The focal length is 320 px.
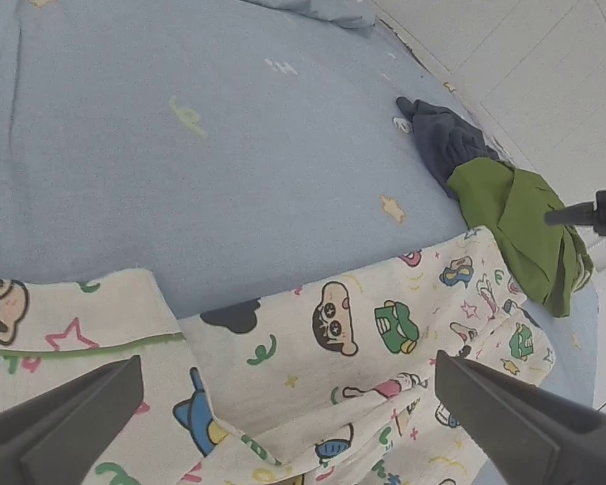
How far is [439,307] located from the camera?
0.920 ft

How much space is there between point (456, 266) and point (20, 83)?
1.449ft

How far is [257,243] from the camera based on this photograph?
0.748ft

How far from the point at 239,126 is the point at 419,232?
223 millimetres

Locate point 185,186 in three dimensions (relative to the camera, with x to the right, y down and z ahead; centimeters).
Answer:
(-8.4, -3.9, 21.9)

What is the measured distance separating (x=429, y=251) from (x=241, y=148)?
0.21 meters

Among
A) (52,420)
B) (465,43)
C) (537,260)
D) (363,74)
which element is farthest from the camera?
(465,43)

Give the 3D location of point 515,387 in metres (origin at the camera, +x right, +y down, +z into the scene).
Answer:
(0.051, 0.036, 0.068)

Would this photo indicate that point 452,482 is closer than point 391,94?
Yes

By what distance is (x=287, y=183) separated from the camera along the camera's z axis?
278 mm

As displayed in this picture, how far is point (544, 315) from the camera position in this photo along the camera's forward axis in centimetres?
43.1

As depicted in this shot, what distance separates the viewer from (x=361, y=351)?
219 millimetres

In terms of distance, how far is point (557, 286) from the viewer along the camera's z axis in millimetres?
433

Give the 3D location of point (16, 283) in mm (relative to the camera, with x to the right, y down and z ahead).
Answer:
(-138, 24, 123)

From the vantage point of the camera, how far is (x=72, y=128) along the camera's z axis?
0.19 meters

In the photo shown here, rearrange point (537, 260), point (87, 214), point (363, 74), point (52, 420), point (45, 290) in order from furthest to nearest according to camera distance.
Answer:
point (363, 74) > point (537, 260) > point (87, 214) > point (45, 290) > point (52, 420)

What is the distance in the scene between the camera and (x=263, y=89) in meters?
0.34

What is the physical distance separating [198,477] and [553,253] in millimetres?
539

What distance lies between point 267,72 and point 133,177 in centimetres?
25.1

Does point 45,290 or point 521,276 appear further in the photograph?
point 521,276

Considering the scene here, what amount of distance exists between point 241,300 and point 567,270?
1.734 feet

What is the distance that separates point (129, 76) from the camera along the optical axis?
9.54 inches

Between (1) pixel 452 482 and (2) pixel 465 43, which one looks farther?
(2) pixel 465 43
